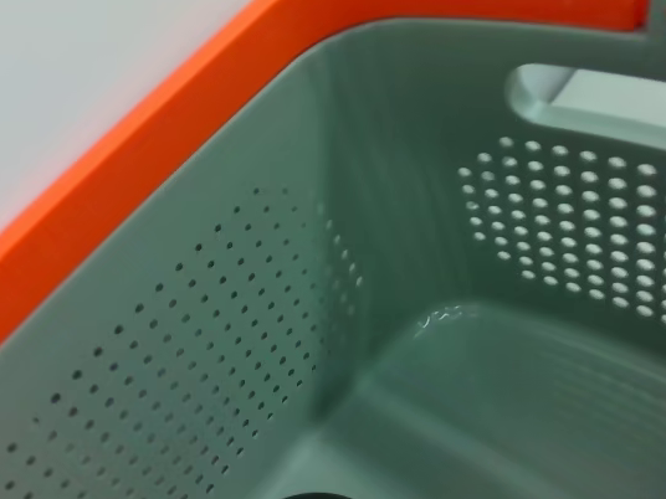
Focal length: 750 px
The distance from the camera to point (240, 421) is 322 mm.
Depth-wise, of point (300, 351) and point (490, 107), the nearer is point (490, 107).
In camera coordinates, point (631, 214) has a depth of 272 mm.
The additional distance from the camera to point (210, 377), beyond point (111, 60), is 64 mm.
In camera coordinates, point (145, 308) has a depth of 261 mm.
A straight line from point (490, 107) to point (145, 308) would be 139 mm long.
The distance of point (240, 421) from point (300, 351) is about 39 mm.
